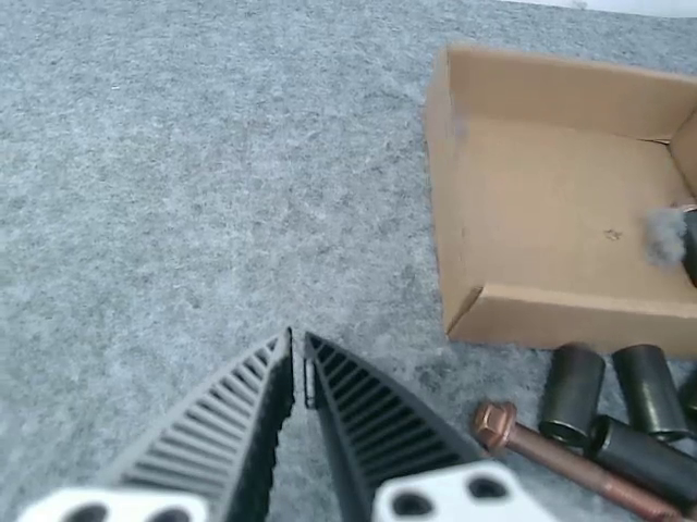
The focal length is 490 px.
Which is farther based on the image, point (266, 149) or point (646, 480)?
point (266, 149)

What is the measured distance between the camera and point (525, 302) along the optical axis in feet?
0.607

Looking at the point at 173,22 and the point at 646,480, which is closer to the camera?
the point at 646,480

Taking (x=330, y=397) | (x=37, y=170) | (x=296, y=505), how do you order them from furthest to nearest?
(x=37, y=170) → (x=296, y=505) → (x=330, y=397)

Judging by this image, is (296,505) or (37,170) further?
(37,170)

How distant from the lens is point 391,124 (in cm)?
29.2

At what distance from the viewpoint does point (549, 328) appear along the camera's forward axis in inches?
8.00

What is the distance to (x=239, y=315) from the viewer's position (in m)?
0.213

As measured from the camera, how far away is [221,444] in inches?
3.54

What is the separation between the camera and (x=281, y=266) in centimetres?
23.0

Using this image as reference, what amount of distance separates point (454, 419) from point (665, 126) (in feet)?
0.771

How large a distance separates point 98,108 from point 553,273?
0.263 metres

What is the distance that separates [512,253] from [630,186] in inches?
3.67

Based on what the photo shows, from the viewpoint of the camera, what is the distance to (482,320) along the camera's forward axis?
20.0 cm

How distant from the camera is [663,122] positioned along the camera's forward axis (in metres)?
0.298

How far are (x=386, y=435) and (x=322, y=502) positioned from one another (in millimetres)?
103

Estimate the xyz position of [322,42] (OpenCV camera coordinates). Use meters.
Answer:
(-0.016, -0.149, 0.328)

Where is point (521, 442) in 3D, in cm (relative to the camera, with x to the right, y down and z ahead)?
(6.5, 6.6, 18.5)

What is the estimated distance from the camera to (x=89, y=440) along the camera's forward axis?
0.183 metres

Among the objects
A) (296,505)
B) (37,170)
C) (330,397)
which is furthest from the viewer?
(37,170)

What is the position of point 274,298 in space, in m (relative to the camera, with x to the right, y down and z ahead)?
(-0.033, 0.014, 0.220)

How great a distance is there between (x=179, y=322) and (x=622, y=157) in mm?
270

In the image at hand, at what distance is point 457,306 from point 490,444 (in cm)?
5.4
